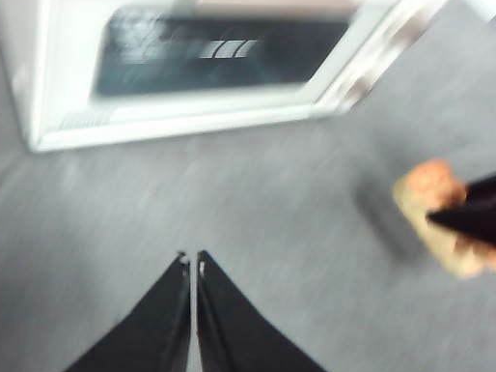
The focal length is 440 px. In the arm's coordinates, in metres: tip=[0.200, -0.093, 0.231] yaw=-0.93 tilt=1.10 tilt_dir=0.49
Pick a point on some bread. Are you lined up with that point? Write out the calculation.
Bread: pixel (423, 208)
Going straight down, the gripper lands: below the image
Gap right in the image ≈ 0.248 m
Gap up in the image ≈ 0.155 m
Image right, in the arm's axes = (cos(yaw), sin(yaw)) = (cos(-0.93), sin(-0.93)) = (0.598, -0.802)
Image up, in the arm's axes = (-sin(yaw), cos(yaw)) = (0.802, 0.598)
Move = gap right × image right + gap up × image up = 0.248 × (0.598, -0.802) + 0.155 × (0.802, 0.598) = (0.273, -0.106) m
New position = tip + move = (0.200, -0.093) + (0.273, -0.106) = (0.473, -0.199) m
Length of the move = √(0.273² + (-0.106)²) = 0.293 m
Lined up (within 0.02 m)? 0.293 ≥ 0.02, so no
